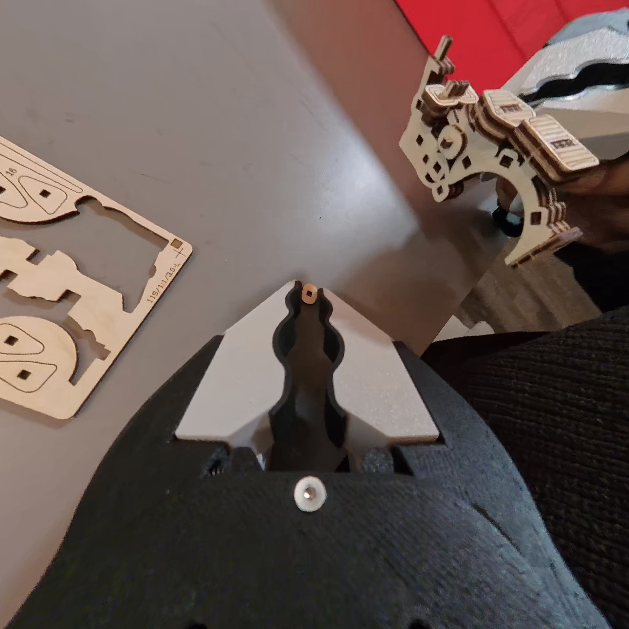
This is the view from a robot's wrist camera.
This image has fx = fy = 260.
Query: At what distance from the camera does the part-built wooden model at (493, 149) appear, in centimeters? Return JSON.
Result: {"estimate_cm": 9.3}
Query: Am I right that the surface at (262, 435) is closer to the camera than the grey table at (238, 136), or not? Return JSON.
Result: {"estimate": true}
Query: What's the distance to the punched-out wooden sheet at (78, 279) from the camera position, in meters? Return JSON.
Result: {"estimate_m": 0.115}
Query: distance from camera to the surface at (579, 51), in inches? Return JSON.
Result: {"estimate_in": 4.6}
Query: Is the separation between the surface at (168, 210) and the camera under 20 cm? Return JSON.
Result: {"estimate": true}
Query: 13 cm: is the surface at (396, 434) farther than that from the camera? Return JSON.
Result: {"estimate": false}
